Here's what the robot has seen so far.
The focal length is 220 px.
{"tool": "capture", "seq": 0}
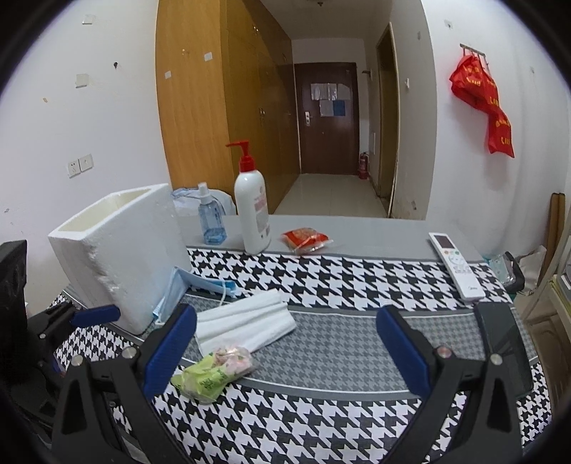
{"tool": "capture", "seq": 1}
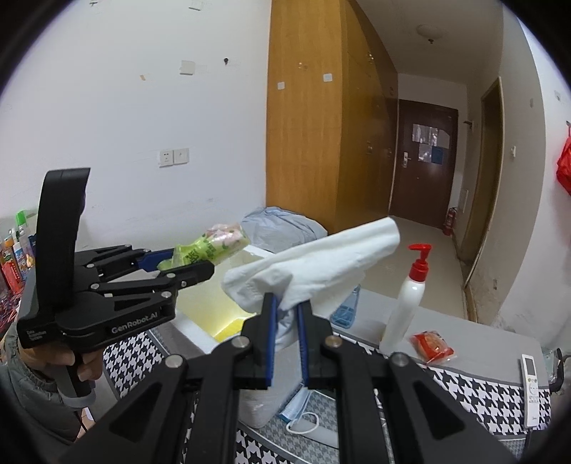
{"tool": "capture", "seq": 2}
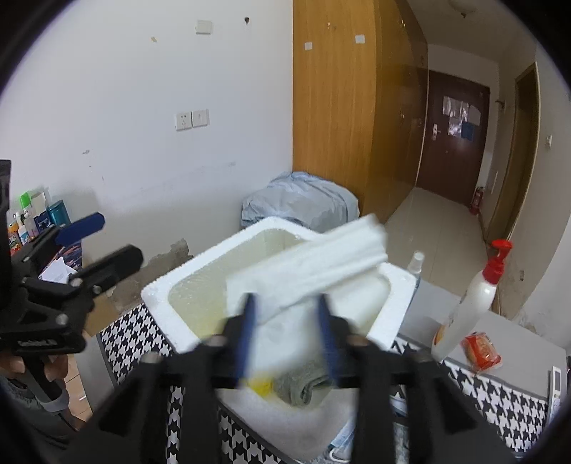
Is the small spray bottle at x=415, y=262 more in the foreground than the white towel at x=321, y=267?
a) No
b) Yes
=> a
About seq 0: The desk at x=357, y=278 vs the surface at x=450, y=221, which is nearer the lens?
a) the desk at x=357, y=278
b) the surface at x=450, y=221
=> a
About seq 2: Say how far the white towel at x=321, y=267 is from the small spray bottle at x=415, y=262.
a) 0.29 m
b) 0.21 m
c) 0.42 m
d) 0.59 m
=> b
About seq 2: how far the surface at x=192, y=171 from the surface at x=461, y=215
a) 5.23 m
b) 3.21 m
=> b
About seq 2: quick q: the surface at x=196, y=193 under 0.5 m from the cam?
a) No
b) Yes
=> a
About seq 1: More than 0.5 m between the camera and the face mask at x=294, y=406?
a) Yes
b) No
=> b
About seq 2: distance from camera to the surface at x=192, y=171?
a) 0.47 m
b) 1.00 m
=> b
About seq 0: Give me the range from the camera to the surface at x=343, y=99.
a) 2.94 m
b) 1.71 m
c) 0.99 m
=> a
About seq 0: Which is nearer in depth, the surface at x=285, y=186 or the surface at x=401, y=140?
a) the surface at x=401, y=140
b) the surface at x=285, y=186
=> a
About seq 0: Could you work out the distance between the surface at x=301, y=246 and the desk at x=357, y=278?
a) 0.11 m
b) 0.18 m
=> a
